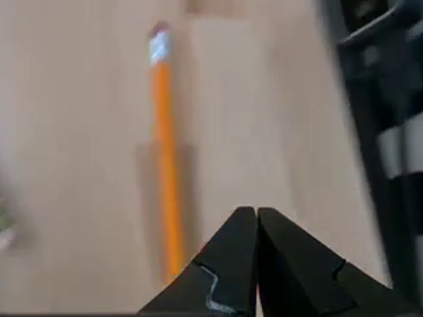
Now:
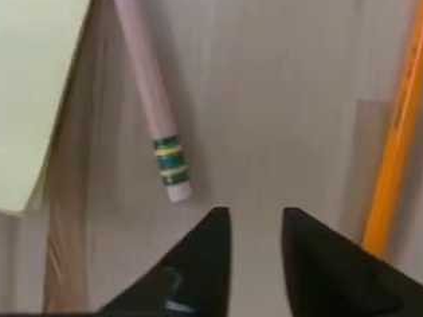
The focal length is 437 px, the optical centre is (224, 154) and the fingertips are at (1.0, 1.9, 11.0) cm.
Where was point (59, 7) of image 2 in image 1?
out of view
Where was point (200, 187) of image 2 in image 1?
[24, 234]
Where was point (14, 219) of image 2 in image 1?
out of view
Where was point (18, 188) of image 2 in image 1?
out of view
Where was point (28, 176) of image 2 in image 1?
out of view
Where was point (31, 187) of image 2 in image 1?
out of view
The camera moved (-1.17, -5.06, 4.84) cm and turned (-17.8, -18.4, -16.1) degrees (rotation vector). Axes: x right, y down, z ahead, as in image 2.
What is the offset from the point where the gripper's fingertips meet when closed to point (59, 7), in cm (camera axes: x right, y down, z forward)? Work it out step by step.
Match in image 1: out of view, so can't triangulate
Depth ≈ 12.2 cm
Right of the camera = (x − centre x) × depth / focal length = (59 − 224) × 12.2 / 437 = -4.6 cm
Down from the camera = (y − centre y) × depth / focal length = (7 − 154) × 12.2 / 437 = -4.1 cm
Offset = (right, down, depth) − fingertips = (-4.6, -4.1, 12.2) − (1.0, 1.9, 11.0) = (-5.6, -6.0, 1.2) cm
Would the fingertips close on that exact spot? no
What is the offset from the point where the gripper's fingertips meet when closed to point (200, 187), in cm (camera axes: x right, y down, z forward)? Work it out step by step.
Match in image 1: (24, 234)
Lens distortion: small
With the camera's turn undone = (24, 234) rotated by (17.8, 18.4, 16.1) degrees = (181, 61)
Disparity in y = 61 − 187 = -126 px
Pixels from centre = 61 − 154 = -93 px
Depth = (focal length × move down − pixels from centre × move ahead) / disparity = (437 × (-5.06) − (-93) × 4.84) / (-126) = (-2211.22 − (-450.12)) / (-126) = -1761.1 / (-126) = 14.0 cm
Right of the camera = (x − centre x) × depth / focal length = (200 − 224) × 14.0 / 437 = -0.8 cm
Down from the camera = (y − centre y) × depth / focal length = (187 − 154) × 14.0 / 437 = 1.1 cm
Offset = (right, down, depth) − fingertips = (-0.8, 1.1, 14.0) − (1.0, 1.9, 11.0) = (-1.8, -0.8, 3.0) cm
Would the fingertips close on that exact spot? no
